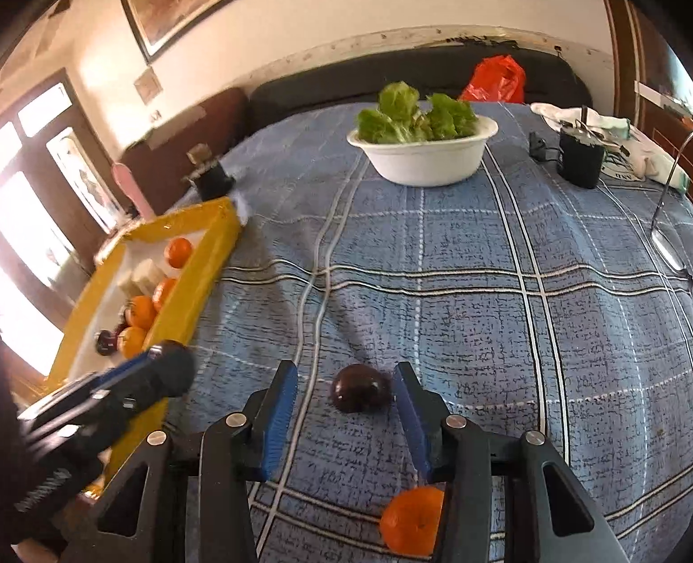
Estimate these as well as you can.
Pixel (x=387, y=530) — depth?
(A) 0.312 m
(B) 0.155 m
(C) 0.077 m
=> (C)
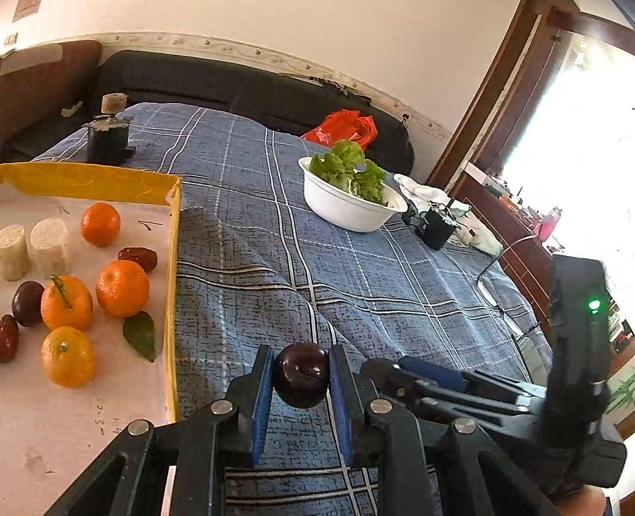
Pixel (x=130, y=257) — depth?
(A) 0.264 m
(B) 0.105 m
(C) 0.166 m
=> (C)
